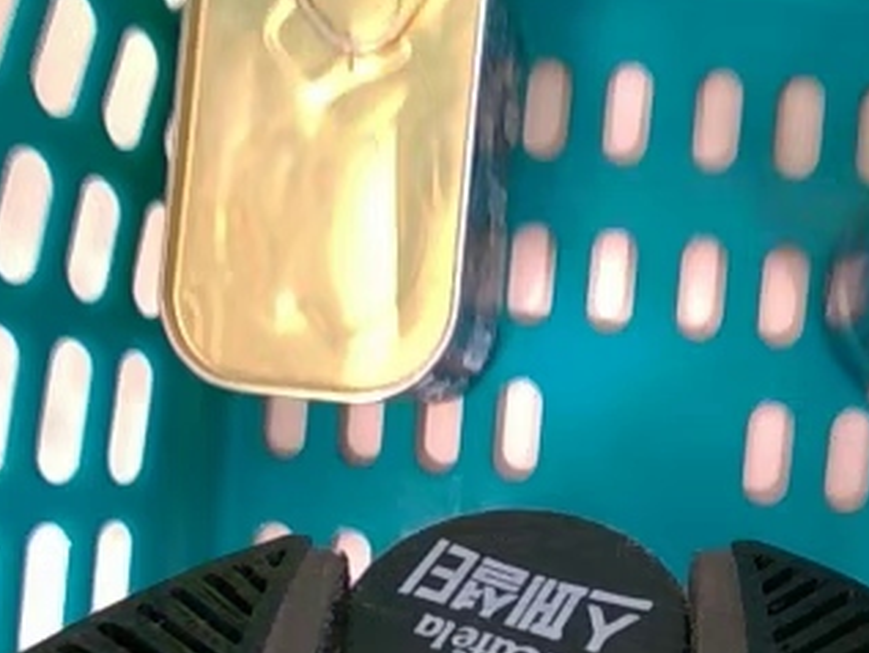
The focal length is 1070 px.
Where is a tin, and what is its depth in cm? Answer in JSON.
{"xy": [349, 122], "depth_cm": 19.0}
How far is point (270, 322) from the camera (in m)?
0.19
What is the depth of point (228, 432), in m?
0.24
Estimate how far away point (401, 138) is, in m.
0.19
